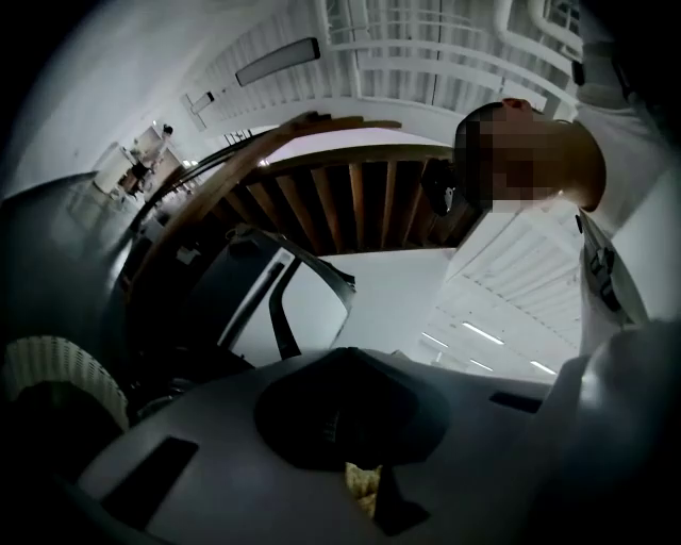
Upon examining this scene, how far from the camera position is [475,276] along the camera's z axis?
222.1 cm

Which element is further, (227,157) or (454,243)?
(454,243)

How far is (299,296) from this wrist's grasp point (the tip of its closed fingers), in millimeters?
526

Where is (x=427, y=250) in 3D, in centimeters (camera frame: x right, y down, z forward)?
(113.8, -28.3, 202.1)

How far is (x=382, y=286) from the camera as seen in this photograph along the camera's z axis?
6.188ft

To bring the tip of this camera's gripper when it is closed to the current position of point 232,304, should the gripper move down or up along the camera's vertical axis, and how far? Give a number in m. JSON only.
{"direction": "down", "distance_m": 0.080}

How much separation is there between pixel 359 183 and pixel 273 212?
2.810 feet

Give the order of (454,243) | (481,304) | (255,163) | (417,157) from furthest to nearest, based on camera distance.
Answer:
(481,304), (454,243), (255,163), (417,157)

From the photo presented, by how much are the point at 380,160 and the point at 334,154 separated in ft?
1.065

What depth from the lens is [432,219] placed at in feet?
5.009

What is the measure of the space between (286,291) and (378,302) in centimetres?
139.2

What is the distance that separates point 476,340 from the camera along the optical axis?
3.254m

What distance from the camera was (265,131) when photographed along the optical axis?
4.226 ft

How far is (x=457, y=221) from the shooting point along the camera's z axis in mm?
1489

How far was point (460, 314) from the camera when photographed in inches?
133.36

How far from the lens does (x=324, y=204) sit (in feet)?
4.427

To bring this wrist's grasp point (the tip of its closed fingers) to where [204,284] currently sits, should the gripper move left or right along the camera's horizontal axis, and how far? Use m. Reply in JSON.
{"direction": "left", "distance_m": 0.635}

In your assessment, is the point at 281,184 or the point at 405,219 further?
the point at 405,219

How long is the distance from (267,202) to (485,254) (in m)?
2.561

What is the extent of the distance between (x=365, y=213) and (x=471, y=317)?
3.644 metres

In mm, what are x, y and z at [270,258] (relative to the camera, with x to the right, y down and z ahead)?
(-302, -56, 633)

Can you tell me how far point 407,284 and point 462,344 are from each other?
372.0 centimetres

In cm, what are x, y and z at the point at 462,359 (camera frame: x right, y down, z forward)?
(377.1, 278.7, 401.6)

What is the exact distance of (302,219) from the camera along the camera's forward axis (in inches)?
60.17

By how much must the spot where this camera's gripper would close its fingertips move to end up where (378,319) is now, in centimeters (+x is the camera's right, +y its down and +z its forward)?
(38.4, 49.0, 162.3)

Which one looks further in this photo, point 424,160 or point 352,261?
point 352,261

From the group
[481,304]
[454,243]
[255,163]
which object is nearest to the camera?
[255,163]
